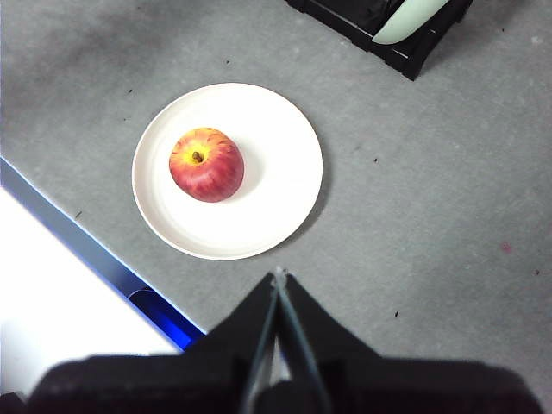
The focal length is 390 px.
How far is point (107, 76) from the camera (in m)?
0.477
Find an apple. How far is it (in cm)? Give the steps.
Location: (205, 161)
Edge pixels: (176, 142), (237, 187)
Size in pixels = sqrt((237 - 176)^2 + (187 - 142)^2) = 76 px
Real size: about 7.4 cm
Depth = focal length * real size / size in pixels = 390 * 7.4 / 76 = 38.0 cm
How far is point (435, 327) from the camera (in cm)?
37.9
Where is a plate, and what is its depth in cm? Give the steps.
Location: (242, 226)
Edge pixels: (132, 172), (322, 172)
Size in pixels = 322 - 132 = 190 px
Real size: about 20.2 cm
Depth = focal length * real size / size in pixels = 390 * 20.2 / 190 = 41.5 cm
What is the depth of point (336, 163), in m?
0.436
